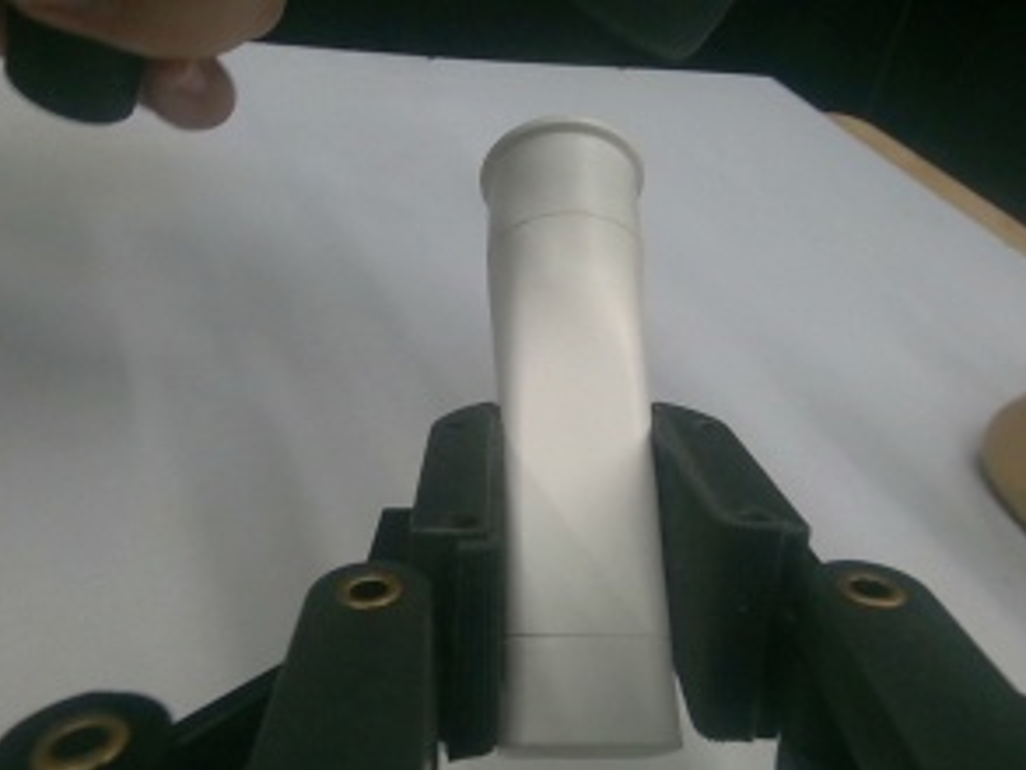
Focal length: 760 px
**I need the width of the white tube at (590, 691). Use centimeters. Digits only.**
1.5

